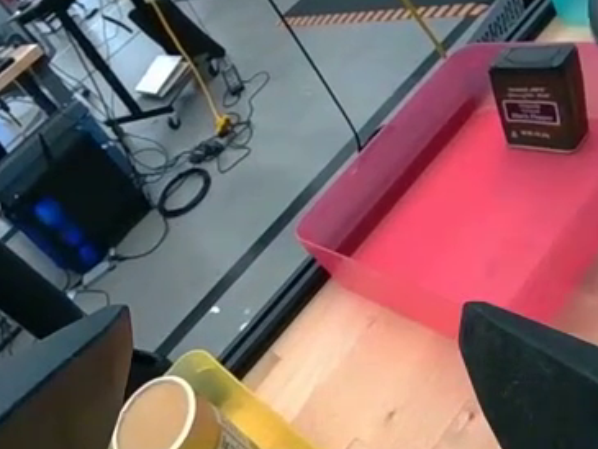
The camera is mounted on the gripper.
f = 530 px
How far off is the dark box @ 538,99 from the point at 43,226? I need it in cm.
220

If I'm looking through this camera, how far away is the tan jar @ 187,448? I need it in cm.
28

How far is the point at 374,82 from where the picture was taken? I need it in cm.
243

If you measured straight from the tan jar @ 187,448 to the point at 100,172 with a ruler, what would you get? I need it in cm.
226

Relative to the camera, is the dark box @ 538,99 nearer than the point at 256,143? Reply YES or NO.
YES.

